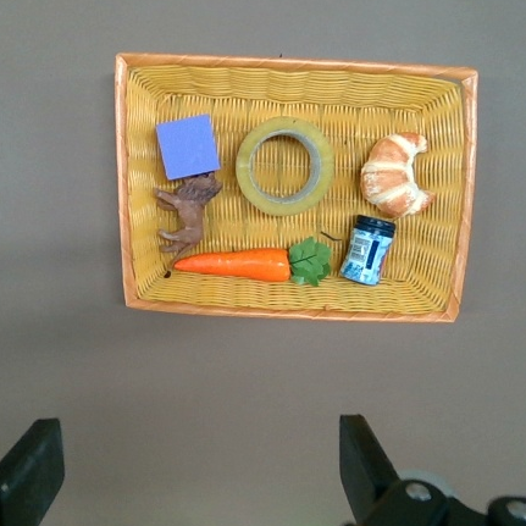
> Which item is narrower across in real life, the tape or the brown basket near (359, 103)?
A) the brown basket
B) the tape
B
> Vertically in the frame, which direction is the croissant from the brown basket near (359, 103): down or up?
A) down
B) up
A
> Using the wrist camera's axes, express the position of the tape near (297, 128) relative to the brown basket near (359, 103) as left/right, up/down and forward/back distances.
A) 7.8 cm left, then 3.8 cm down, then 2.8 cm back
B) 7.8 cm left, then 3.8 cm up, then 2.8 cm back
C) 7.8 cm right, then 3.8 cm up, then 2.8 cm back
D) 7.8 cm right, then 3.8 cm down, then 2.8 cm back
A
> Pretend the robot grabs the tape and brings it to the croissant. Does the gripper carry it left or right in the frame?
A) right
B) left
A
